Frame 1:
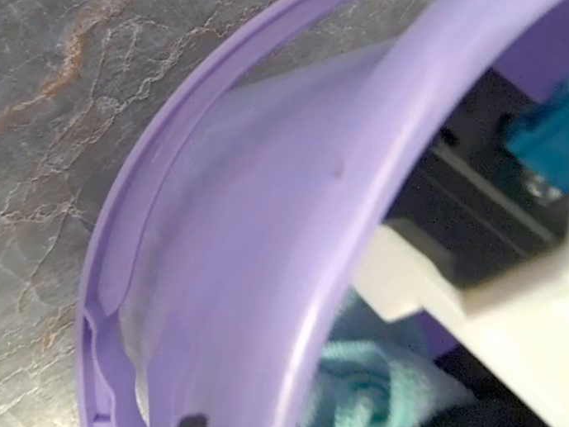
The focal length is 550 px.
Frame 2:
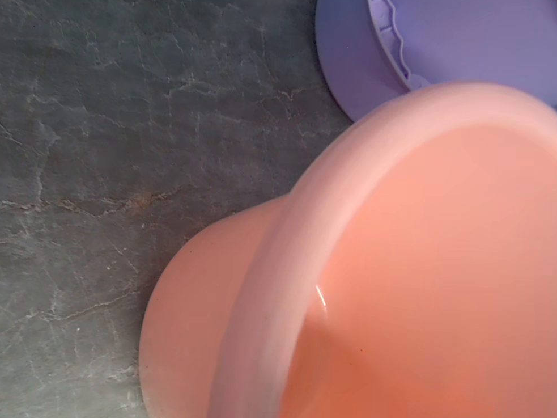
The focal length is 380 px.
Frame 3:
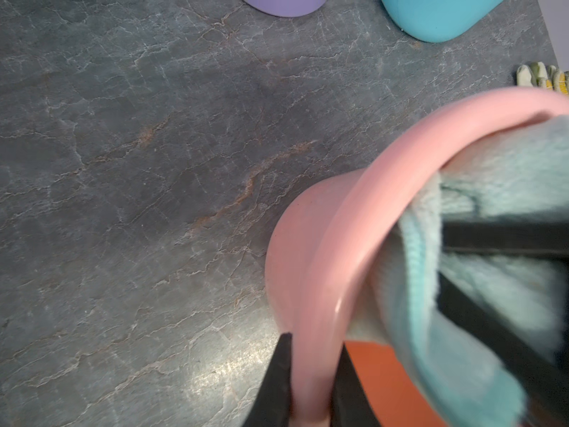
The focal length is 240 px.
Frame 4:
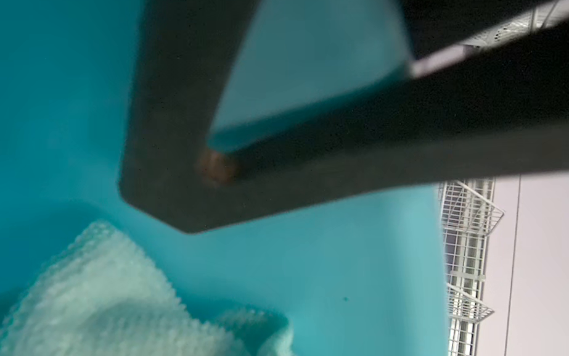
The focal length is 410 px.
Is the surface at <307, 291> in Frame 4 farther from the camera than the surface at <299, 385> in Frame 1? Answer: yes
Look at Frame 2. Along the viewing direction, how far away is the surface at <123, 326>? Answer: 229mm
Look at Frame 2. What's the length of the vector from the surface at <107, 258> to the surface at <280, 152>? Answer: 158mm
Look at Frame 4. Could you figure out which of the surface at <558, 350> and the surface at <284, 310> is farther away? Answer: the surface at <558, 350>
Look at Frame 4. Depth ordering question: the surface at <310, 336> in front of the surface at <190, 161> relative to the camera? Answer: no
